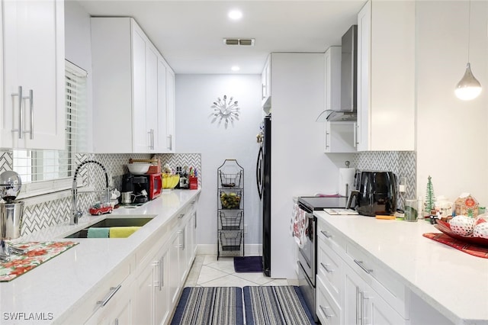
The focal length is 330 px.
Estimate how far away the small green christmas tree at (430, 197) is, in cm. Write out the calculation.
Opposite edges: (431, 176), (427, 213)
Real size ≈ 25.8 cm
Size in pixels = sqrt((431 - 427)^2 + (213 - 176)^2) = 37 px
Distance from the camera = focal length * real size / size in pixels = 330 * 25.8 / 37 = 230.1 cm
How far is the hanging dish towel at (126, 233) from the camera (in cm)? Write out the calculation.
Opposite edges: (109, 229), (140, 228)
Real size ≈ 19.1 cm
Size in pixels = sqrt((140 - 109)^2 + (229 - 228)^2) = 31 px
Distance from the camera = focal length * real size / size in pixels = 330 * 19.1 / 31 = 203.3 cm
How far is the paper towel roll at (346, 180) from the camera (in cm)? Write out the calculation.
Opposite edges: (347, 167), (345, 196)
Real size ≈ 30.3 cm
Size in pixels = sqrt((347 - 345)^2 + (196 - 167)^2) = 29 px
Distance from the camera = focal length * real size / size in pixels = 330 * 30.3 / 29 = 344.8 cm
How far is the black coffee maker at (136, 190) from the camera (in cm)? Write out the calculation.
Opposite edges: (135, 174), (135, 204)
Real size ≈ 29.8 cm
Size in pixels = 204 - 174 = 30 px
Distance from the camera = focal length * real size / size in pixels = 330 * 29.8 / 30 = 327.8 cm
